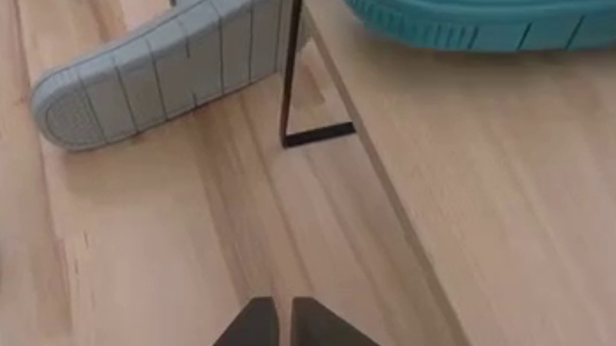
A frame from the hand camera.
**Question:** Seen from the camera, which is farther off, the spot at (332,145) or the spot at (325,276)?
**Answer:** The spot at (332,145).

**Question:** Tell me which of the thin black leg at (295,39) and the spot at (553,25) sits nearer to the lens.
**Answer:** The spot at (553,25).

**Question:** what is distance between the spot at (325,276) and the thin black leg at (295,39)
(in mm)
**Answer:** 159 millimeters.

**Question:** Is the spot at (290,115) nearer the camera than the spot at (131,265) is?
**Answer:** No.

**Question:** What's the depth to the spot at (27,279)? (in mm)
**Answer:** 373 millimeters.

